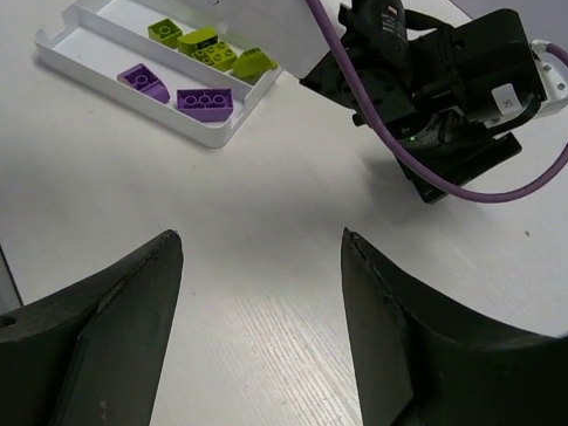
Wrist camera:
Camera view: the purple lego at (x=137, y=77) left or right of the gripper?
For alignment with the purple lego at (x=137, y=77), the direction of travel is left.

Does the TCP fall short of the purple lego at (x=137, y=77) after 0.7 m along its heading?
No.

